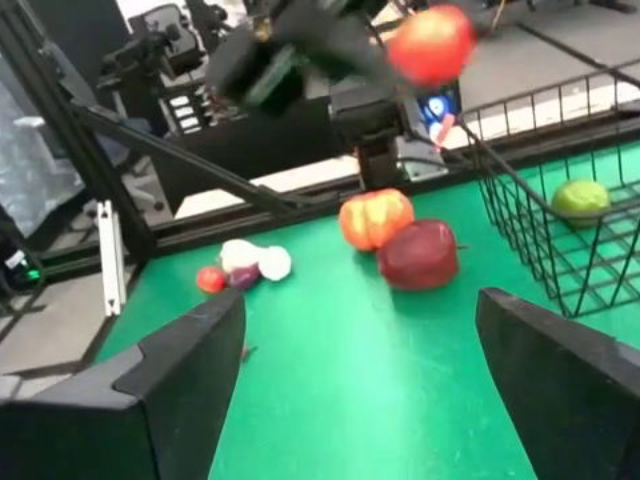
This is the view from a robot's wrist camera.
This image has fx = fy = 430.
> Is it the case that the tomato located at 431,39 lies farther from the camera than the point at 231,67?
no
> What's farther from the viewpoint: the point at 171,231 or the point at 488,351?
point at 171,231
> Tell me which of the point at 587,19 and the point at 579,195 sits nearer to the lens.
point at 579,195
